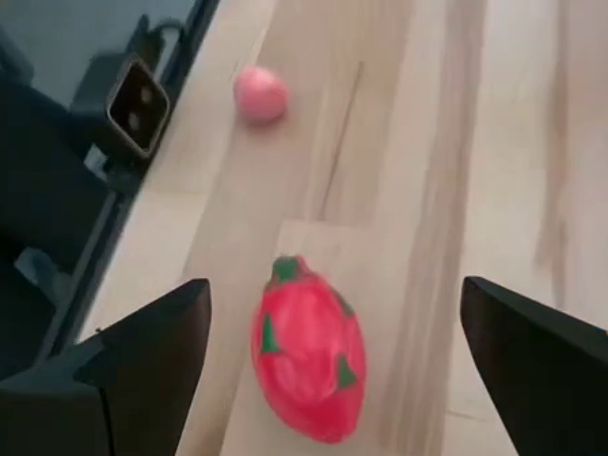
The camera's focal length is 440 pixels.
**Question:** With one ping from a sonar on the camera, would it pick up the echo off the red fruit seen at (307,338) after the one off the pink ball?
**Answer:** no

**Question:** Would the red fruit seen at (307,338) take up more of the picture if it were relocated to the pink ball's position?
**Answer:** no

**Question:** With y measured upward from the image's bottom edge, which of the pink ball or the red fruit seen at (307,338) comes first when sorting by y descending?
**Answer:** the pink ball

